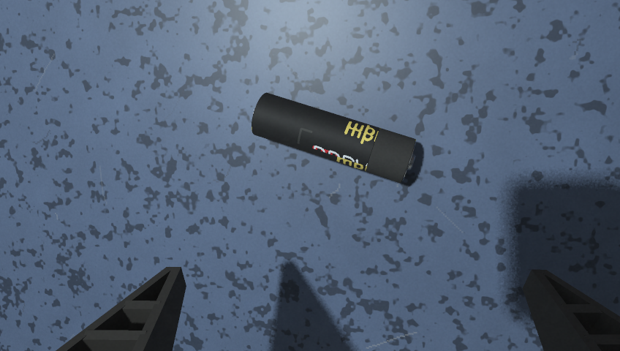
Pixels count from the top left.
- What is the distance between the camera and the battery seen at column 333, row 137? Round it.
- 5 inches
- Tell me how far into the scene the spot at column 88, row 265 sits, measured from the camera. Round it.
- 7 inches
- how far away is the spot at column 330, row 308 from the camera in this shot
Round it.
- 6 inches
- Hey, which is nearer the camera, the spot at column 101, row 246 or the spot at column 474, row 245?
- the spot at column 474, row 245
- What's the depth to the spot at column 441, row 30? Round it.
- 5 inches
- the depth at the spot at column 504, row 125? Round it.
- 5 inches
